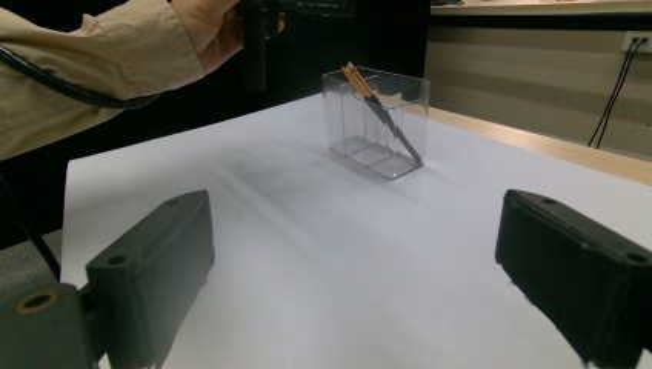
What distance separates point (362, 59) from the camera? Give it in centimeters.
Estimated at 123.1 cm.
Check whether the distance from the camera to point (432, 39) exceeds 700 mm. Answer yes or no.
yes
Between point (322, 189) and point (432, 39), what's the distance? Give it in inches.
Somewhere around 60.5 in.
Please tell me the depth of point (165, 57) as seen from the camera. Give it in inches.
Roughly 12.3 in from the viewpoint.
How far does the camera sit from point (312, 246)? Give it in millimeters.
Approximately 295 mm.
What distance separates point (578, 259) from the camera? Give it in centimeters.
Point (578, 259) sits about 6.7 cm away.
